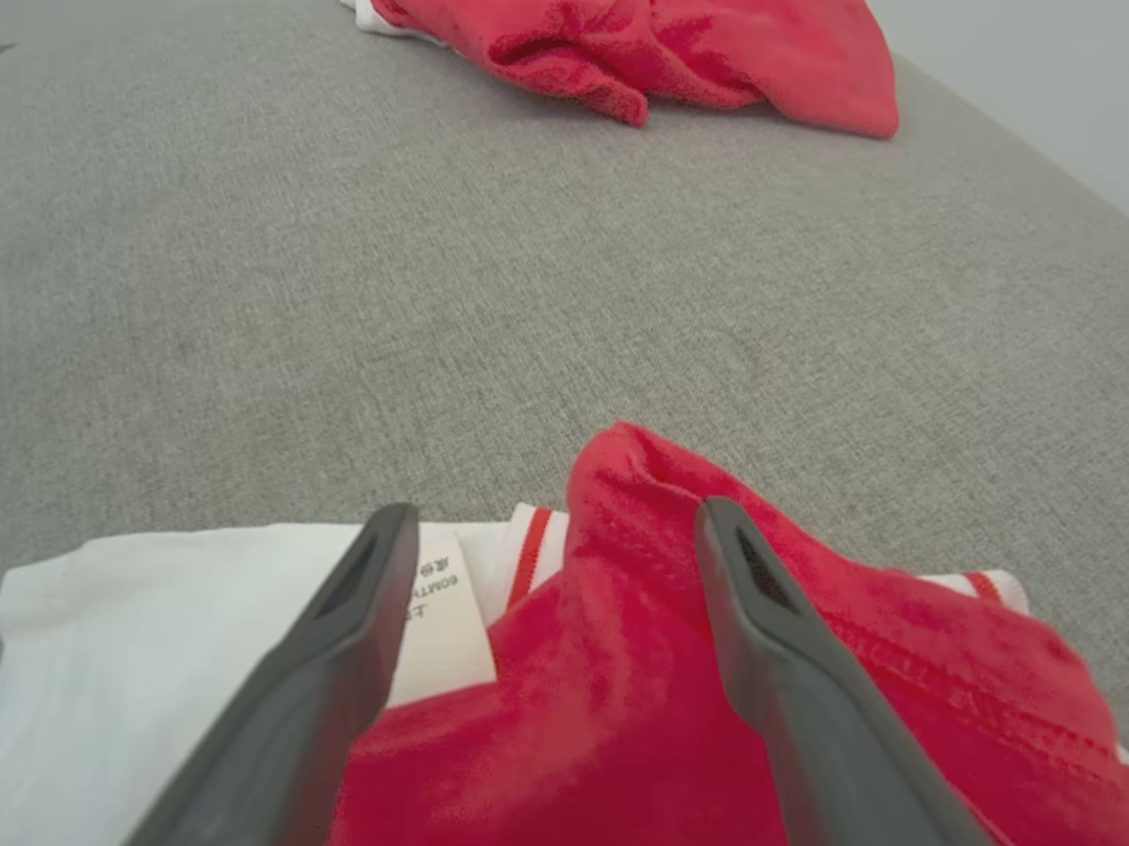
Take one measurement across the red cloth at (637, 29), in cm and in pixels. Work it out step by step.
Physical size: about 22.5 cm
Endpoints: (384, 18), (885, 41)
Size in pixels = sqrt((885 - 384)^2 + (41 - 18)^2) = 502 px
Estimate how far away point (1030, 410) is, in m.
0.19
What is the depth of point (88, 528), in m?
0.16
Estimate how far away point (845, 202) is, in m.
0.25
